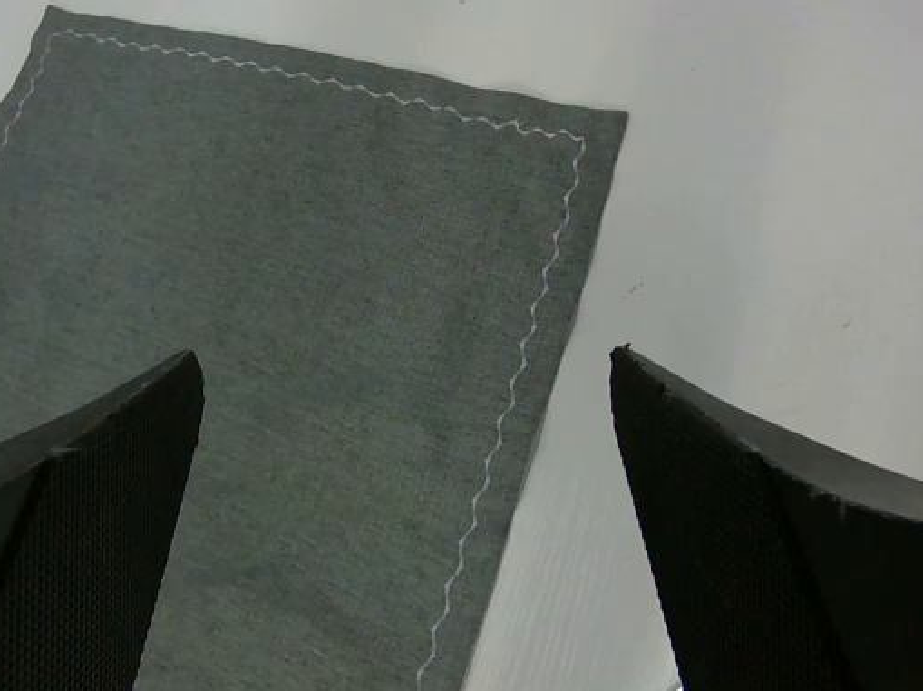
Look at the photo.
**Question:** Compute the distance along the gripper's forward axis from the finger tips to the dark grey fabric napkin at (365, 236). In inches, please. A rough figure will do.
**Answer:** 9

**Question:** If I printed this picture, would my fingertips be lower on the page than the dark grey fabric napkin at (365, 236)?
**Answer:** yes

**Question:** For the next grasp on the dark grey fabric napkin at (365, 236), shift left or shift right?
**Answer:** left

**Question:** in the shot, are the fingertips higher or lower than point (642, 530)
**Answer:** higher

